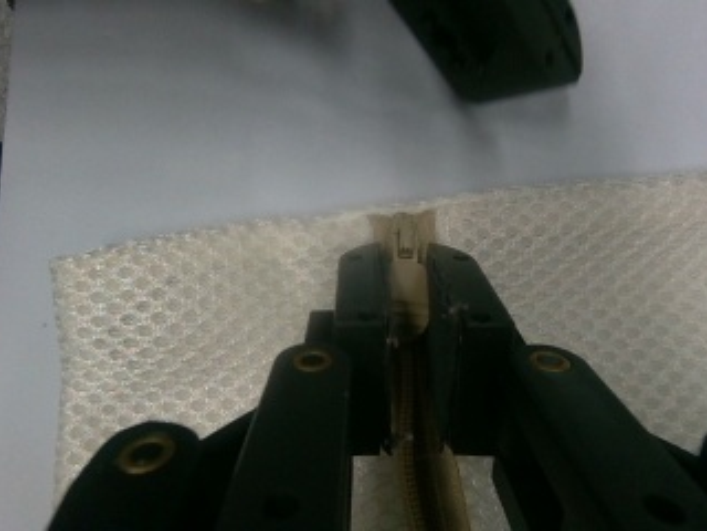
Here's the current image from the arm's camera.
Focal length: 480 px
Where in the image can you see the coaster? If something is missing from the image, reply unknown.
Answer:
unknown
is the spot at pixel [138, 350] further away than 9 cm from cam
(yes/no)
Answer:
Yes
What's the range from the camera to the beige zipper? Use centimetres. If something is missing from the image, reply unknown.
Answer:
10.1
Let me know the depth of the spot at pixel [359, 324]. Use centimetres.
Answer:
7.3
